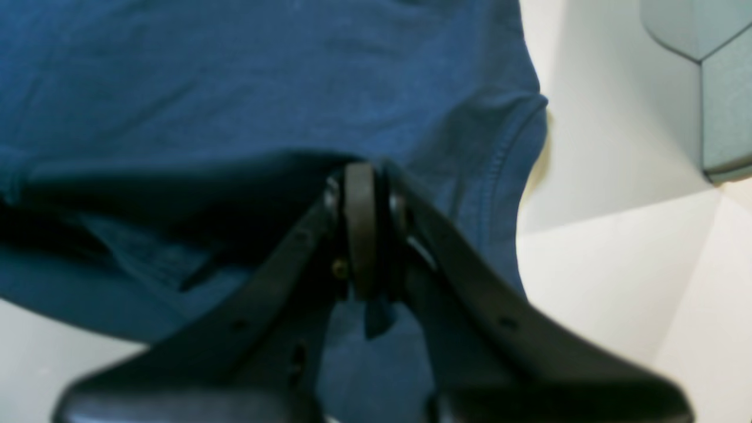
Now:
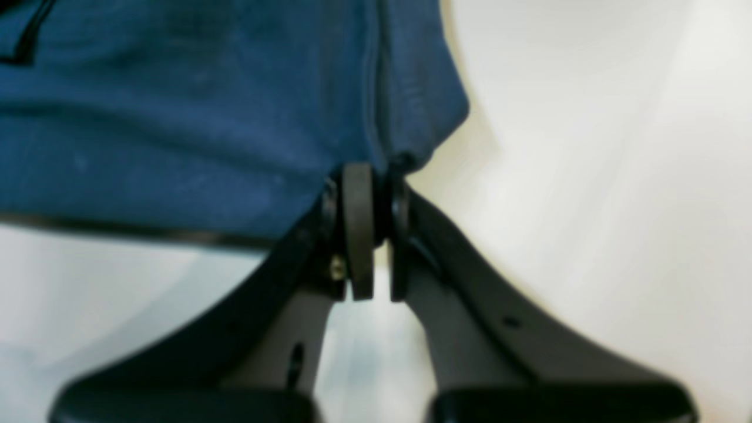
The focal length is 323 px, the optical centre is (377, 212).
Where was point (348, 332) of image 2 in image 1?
out of view
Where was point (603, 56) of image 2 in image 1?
[632, 288]
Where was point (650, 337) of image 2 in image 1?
out of view
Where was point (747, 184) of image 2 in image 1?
[731, 390]
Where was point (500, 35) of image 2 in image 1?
[564, 267]
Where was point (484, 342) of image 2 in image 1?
on the gripper
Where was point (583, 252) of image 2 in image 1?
out of view
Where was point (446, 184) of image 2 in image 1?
hidden
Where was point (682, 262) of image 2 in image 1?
out of view
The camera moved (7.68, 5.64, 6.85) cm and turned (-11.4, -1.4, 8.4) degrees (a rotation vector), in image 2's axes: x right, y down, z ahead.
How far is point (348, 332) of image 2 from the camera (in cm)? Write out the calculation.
Same point in image 1: out of view, so can't triangulate
Depth: about 14.8 cm
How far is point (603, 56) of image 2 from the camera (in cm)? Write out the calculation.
Same point in image 1: (632, 288)
Lens distortion: small
With the camera's turn undone = (632, 288) rotated by (11.4, 1.4, -8.4) degrees = (645, 185)
Shift in y = 185 - 56 = 129 px
Pixels from centre = 185 - 212 = -27 px
Depth = (focal length * move down - pixels from centre * move ahead) / shift = (323 * 5.64 - (-27) * 6.85) / 129 = (1821.72 - (-184.95)) / 129 = 2006.67 / 129 = 15.6 cm
